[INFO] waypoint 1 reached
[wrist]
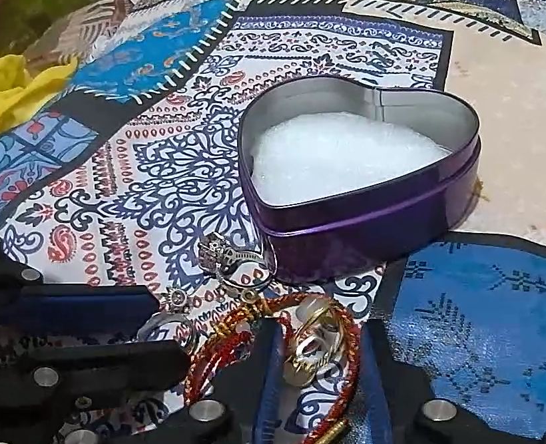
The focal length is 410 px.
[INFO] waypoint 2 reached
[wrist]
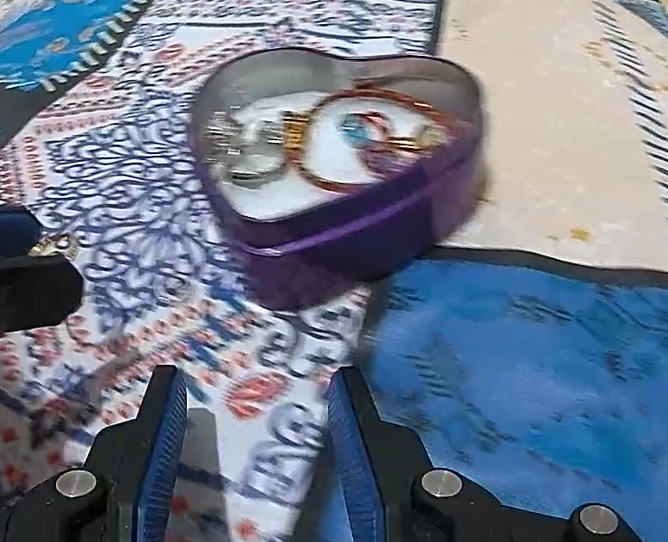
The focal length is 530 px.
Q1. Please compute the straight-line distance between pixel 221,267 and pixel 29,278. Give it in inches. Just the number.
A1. 2.8

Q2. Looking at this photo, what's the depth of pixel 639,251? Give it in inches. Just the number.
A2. 6.0

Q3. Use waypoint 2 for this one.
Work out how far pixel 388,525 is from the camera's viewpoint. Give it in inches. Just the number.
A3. 3.0

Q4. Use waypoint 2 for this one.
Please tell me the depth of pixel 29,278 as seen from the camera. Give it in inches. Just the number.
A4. 4.2

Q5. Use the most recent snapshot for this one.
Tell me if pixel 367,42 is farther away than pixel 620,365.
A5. Yep.

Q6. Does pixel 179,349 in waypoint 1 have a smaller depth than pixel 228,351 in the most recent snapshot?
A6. Yep.

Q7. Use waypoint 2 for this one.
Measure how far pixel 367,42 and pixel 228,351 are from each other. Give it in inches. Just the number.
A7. 6.9

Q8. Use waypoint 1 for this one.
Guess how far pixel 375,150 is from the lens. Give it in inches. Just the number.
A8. 6.6

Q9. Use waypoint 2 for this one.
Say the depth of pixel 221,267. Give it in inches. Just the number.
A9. 6.6

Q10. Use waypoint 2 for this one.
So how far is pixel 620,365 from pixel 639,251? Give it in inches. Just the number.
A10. 1.8

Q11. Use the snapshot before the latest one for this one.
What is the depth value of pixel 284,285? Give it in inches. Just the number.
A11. 5.9

